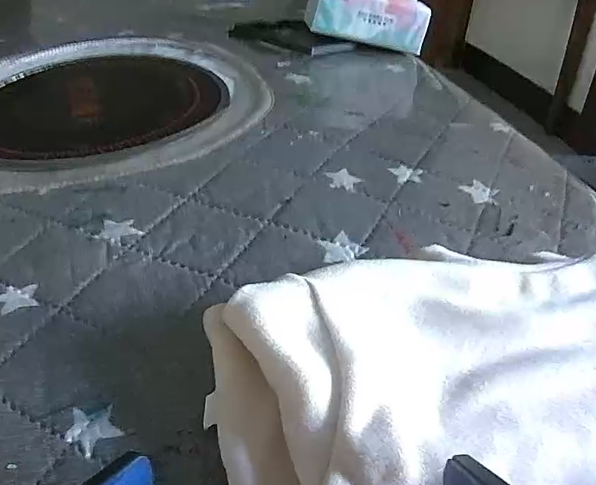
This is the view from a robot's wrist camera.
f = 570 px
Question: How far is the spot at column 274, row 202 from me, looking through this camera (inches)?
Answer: Looks like 13.2in.

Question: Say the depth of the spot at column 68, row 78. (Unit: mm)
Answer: Somewhere near 493mm.

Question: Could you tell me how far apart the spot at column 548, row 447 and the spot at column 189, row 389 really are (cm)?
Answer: Estimated: 14.0cm.

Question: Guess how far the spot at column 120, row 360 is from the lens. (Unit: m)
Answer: Depth: 0.228m.

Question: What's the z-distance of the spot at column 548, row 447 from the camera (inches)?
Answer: It's 7.2in away.

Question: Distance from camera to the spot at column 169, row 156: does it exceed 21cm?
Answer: yes

